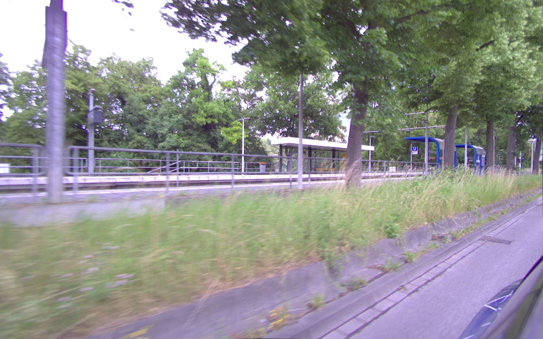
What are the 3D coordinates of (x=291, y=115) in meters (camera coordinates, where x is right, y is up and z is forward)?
(2.33, 4.79, 27.62)

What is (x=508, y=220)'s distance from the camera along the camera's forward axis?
26.5 feet

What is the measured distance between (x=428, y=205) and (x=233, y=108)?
25514 mm

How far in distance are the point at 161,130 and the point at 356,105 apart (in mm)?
18235

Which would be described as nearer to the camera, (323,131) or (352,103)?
(352,103)

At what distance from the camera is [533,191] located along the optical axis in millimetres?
14806

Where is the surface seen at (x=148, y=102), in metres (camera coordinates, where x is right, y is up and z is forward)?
(-11.88, 6.08, 28.00)

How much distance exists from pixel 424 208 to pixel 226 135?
63.1 ft

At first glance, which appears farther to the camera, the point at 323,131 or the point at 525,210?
the point at 323,131

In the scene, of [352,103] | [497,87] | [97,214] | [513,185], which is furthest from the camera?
[497,87]

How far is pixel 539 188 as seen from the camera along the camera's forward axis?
16.6 metres

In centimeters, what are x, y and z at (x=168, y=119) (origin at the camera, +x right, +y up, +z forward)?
(-843, 383, 2383)

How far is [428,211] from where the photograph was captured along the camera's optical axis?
6.15 m

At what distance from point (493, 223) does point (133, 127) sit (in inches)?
957

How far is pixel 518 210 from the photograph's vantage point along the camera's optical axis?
9.25 m

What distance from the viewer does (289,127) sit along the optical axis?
2830cm

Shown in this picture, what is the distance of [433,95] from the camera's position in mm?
12302

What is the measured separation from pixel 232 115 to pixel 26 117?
15698 mm

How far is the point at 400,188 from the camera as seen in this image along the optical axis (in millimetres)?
7591

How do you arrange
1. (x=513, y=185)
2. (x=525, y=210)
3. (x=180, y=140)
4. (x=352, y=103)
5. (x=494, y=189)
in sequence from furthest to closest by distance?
(x=180, y=140) → (x=513, y=185) → (x=525, y=210) → (x=494, y=189) → (x=352, y=103)

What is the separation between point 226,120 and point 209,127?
132 inches

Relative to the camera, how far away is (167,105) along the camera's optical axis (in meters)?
23.5

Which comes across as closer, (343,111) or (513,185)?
(343,111)
